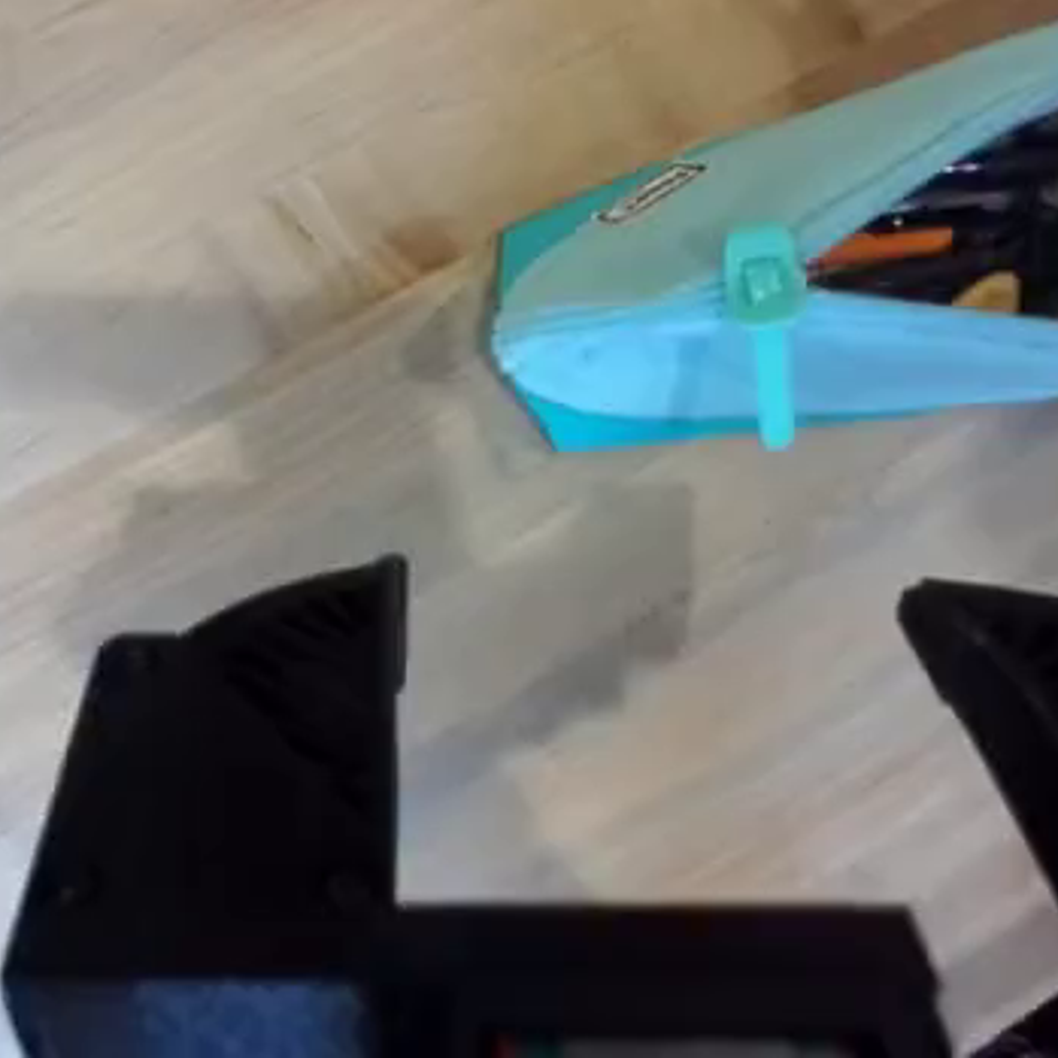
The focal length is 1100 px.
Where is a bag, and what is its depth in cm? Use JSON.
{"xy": [671, 334], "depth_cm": 30.1}
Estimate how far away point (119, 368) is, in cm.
34.5
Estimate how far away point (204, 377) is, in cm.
35.0
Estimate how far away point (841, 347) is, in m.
0.305
